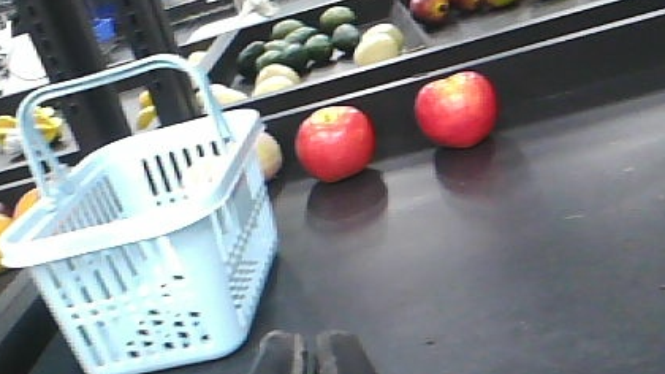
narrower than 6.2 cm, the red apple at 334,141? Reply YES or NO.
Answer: NO
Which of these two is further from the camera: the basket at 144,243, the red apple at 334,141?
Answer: That would be the red apple.
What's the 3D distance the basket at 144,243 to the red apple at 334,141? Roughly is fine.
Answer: Straight line: 38 cm.
